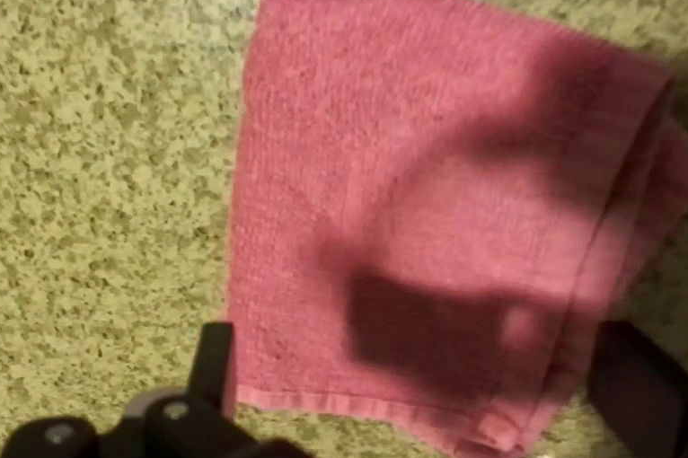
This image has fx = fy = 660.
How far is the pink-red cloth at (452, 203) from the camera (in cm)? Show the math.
True size ≈ 14.8 cm
Edges: (389, 421), (508, 13)
Apparent size = √((508 - 389)² + (421 - 13)²) = 425 px
Distance = focal length × true size / apparent size = 660 × 14.8 / 425 = 23.0 cm
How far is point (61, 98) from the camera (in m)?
0.257
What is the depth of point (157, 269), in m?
0.277
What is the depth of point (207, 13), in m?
0.229
